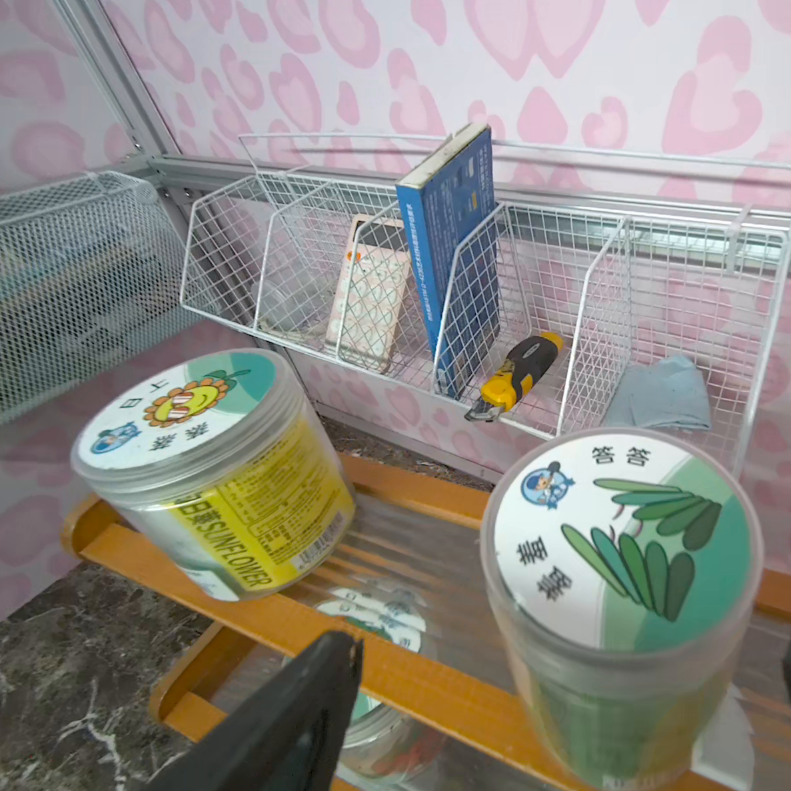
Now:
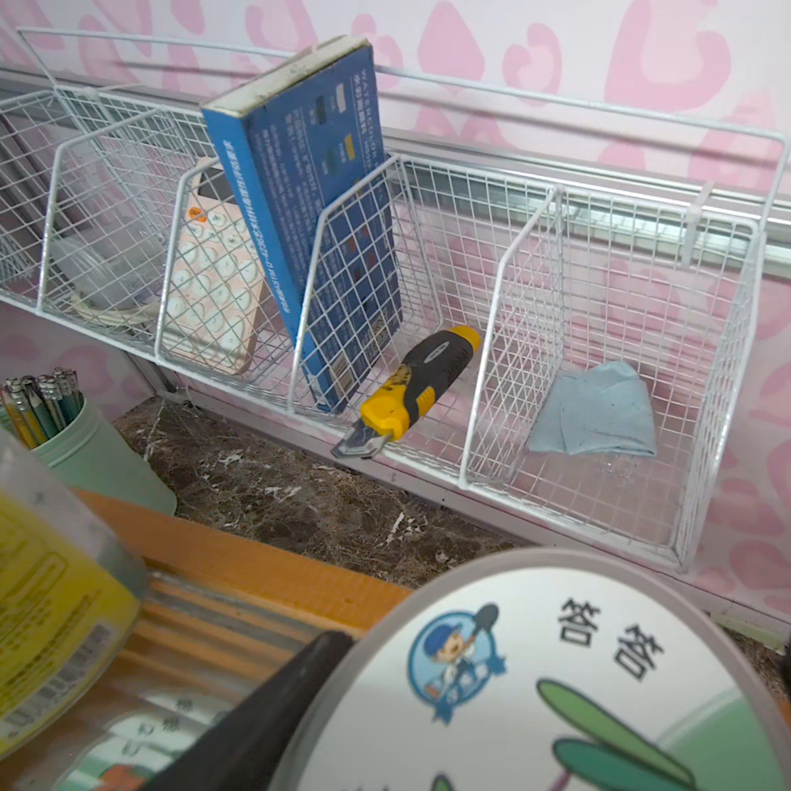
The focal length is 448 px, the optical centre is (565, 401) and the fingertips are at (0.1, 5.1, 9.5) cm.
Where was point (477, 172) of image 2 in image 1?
[563, 211]
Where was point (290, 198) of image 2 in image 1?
[440, 239]
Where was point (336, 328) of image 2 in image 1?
[461, 332]
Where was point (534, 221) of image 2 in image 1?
[609, 245]
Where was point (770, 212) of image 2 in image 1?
out of view
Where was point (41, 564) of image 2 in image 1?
[318, 463]
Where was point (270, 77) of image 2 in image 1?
[432, 159]
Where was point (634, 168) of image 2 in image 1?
[687, 198]
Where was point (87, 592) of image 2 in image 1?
[335, 488]
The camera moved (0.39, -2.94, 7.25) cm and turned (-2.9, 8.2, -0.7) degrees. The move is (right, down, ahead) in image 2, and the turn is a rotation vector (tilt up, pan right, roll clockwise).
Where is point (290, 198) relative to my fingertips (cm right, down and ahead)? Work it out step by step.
In image 1: (440, 239)
Lens distortion: small
Corrected for the turn = (440, 239) rotated by (2.9, -8.2, 0.7) degrees = (366, 201)
Parallax in x = 366 - 290 = 76 px
Pixels from centre = 366 - 565 = -199 px
Depth = (focal length * move right - pixels from centre * move ahead) / parallax = (448 * 0.39 - (-199) * 7.25) / 76 = (174.72 - (-1442.75)) / 76 = 1617.47 / 76 = 21.3 cm
Right of the camera ≈ -13.1 cm
Down from the camera ≈ -9.0 cm
Offset = (right, down, depth) - fingertips = (-13.1, -9.0, 21.3) - (0.1, 5.1, 9.5) = (-13.2, -14.1, 11.8) cm
Between the fingers? no
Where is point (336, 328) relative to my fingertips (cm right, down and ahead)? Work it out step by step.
In image 1: (461, 332)
Lens distortion: small
Corrected for the turn = (461, 332) rotated by (2.9, -8.2, 0.7) degrees = (390, 303)
Parallax in x = 390 - 336 = 54 px
Pixels from centre = 390 - 565 = -175 px
Depth = (focal length * move right - pixels from centre * move ahead) / parallax = (448 * 0.39 - (-175) * 7.25) / 54 = (174.72 - (-1268.75)) / 54 = 1443.47 / 54 = 26.7 cm
Right of the camera ≈ -13.7 cm
Down from the camera ≈ -4.1 cm
Offset = (right, down, depth) - fingertips = (-13.7, -4.1, 26.7) - (0.1, 5.1, 9.5) = (-13.8, -9.2, 17.2) cm
Between the fingers? no
